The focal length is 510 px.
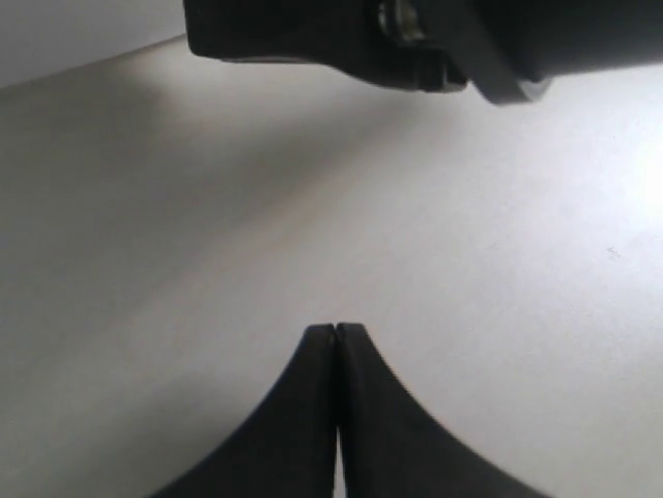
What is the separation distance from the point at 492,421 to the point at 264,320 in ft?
0.235

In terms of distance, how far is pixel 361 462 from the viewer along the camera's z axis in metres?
0.066

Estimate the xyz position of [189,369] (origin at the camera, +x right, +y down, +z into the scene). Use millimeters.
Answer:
(-36, 37, 132)

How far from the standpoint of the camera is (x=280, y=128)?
16.9 centimetres

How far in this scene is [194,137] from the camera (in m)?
0.159

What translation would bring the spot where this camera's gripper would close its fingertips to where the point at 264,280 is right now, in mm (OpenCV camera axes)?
(-20, -16, 27)

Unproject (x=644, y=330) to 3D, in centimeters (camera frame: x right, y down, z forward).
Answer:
(10.6, 3.5, 17.4)

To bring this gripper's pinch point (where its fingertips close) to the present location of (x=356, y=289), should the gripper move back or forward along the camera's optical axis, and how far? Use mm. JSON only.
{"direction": "forward", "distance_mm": 33}

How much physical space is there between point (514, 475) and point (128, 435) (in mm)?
103

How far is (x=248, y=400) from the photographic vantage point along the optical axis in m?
0.133

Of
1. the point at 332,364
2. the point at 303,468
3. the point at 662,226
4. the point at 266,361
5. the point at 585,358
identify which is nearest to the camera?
the point at 303,468

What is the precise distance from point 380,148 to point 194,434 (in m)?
0.106

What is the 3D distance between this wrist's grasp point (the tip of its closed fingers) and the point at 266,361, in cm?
2.7

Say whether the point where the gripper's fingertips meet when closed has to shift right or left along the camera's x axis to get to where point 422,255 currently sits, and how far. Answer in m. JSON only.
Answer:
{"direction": "right", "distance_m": 0.028}

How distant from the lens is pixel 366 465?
0.065 metres

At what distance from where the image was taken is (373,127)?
0.589 feet

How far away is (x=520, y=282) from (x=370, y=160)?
0.064 m

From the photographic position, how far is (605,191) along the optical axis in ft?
0.641

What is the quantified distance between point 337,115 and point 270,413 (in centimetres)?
12.0

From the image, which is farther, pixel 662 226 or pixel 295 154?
pixel 662 226

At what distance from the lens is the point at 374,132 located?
0.586ft

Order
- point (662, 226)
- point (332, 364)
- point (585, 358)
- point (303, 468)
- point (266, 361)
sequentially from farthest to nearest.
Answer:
point (662, 226), point (585, 358), point (266, 361), point (332, 364), point (303, 468)

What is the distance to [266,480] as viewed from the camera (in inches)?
2.38

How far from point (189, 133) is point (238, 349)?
0.225ft

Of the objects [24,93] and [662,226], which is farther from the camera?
[662,226]

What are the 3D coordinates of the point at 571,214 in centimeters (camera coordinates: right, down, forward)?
(8.8, -0.4, 18.6)

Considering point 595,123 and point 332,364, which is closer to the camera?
point 332,364
